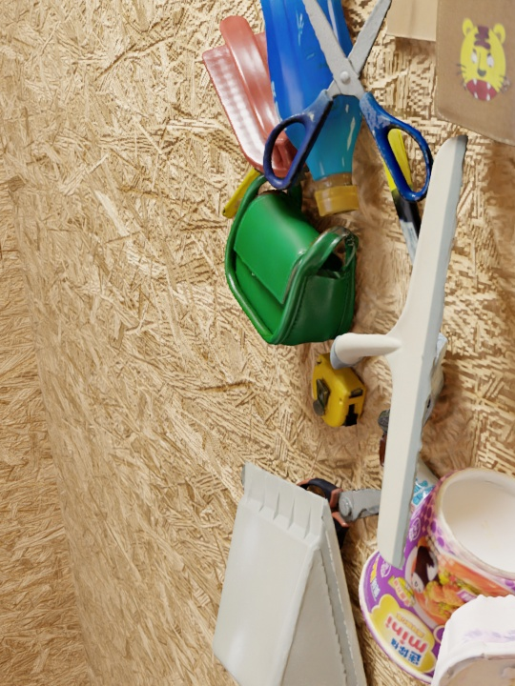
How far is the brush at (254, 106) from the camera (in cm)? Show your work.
Edge pixels: (234, 16), (278, 175)
Real span across the line of sight ≈ 13.2 cm
Span in the image = √((278 - 234)² + (175 - 16)²) = 165 px
Focal length ≈ 880 px
Distance from the camera = focal length × real span / span in the image = 880 × 13.2 / 165 = 70.4 cm
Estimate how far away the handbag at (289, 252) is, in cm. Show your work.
Edge pixels: (296, 185), (296, 345)
Real span across the line of sight ≈ 13.3 cm
Span in the image = 345 - 185 = 160 px
Distance from the camera = focal length × real span / span in the image = 880 × 13.3 / 160 = 73.2 cm
